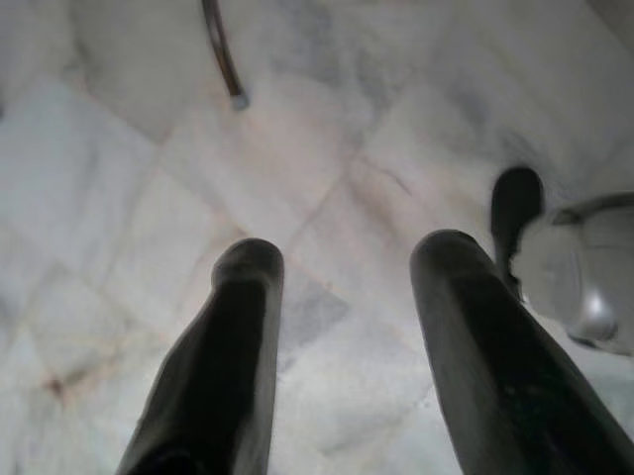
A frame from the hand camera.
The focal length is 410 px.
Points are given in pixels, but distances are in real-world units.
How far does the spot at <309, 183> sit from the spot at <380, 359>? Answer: 27.9 cm
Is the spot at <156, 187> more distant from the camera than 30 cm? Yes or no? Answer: yes
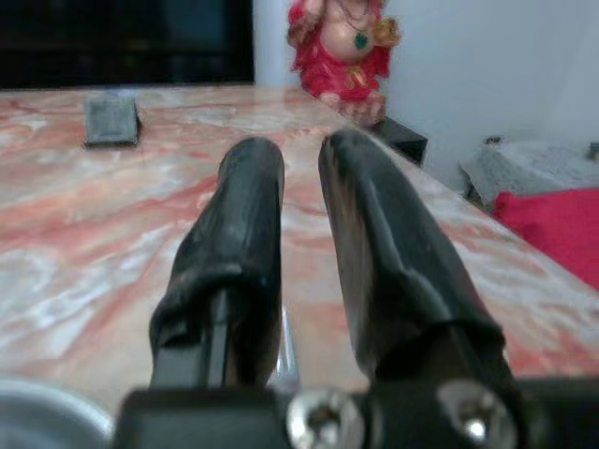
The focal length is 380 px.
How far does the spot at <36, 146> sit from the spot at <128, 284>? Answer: 29.6 cm
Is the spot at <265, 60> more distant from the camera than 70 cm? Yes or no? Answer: yes
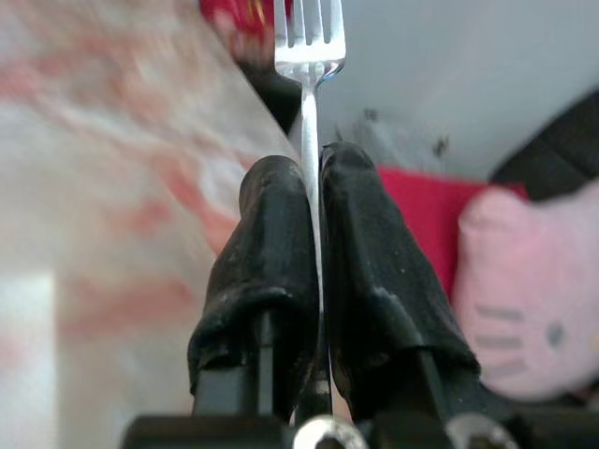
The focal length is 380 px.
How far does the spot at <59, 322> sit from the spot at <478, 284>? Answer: 55.7 cm
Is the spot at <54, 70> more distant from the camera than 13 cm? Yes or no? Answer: yes
